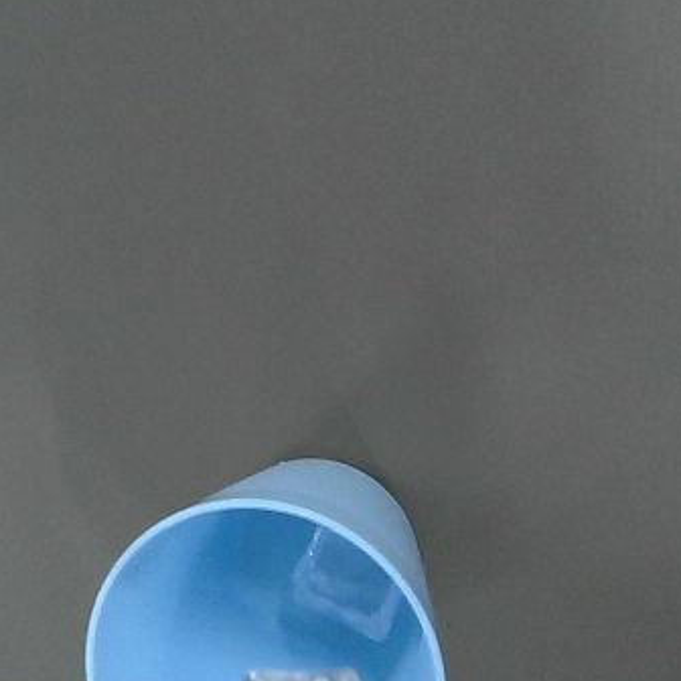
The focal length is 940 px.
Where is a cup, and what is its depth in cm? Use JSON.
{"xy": [292, 570], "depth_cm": 27.2}
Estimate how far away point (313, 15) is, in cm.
26.5
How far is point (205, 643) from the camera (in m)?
0.248
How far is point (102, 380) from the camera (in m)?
0.288
